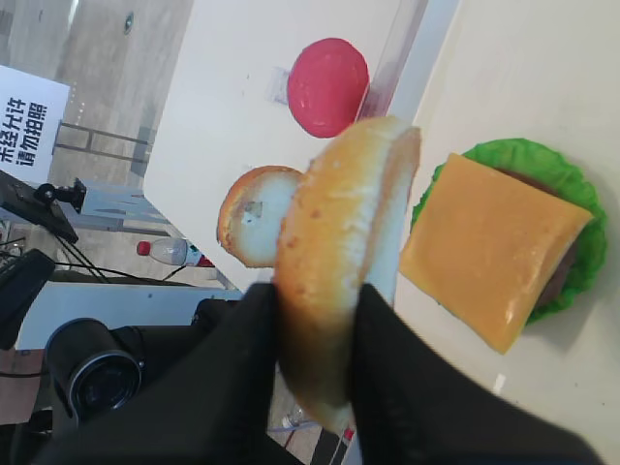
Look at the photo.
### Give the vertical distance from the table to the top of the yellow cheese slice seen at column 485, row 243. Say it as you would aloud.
Two inches.

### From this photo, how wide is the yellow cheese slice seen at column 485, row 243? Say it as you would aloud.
Three inches.

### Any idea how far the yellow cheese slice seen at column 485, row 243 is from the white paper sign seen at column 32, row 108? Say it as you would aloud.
One hundred nine inches.

